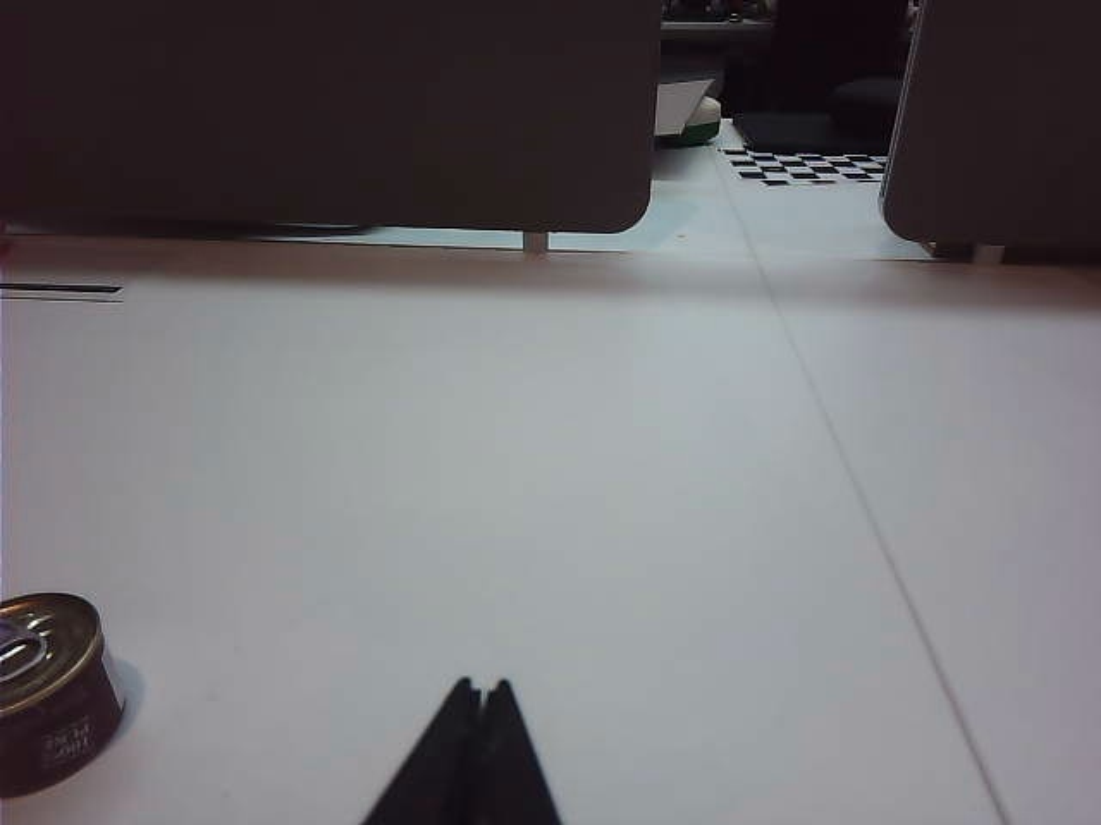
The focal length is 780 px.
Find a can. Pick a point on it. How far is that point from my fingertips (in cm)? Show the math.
Where the fingertips would meet: at (487, 714), depth ≈ 9.6 cm
Can: at (62, 700), depth ≈ 24.2 cm
Ahead = object depth − fingertip depth = 24.2 − 9.6 = 14.6 cm
Right of the fingertips ≈ -14.5 cm
Down from the fingertips ≈ 5.3 cm
Straight-line distance = √(ahead² + right² + down²) = √(14.6² + (-14.5)² + 5.3²) = 21.2 cm
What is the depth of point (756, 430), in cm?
44.4
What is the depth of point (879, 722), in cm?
27.3
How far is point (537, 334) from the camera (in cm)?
55.9
